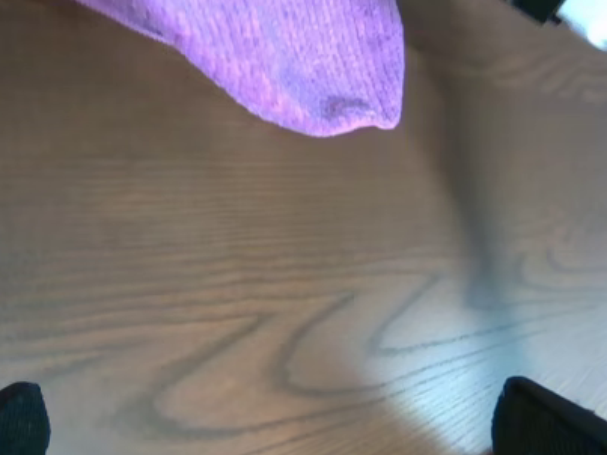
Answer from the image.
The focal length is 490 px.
Which is nearer to us in this shot, the surface at <113, 344> or the surface at <414, 70>? Tell me briefly.

The surface at <113, 344> is closer to the camera.

Which of these two is further from the camera: the surface at <467, 335>, the surface at <536, 85>? Tell me briefly.

The surface at <536, 85> is the farther one.

What's the camera depth reading for the surface at <305, 410>? A rough figure will do. Tell me briefly.

Approximately 344 millimeters.

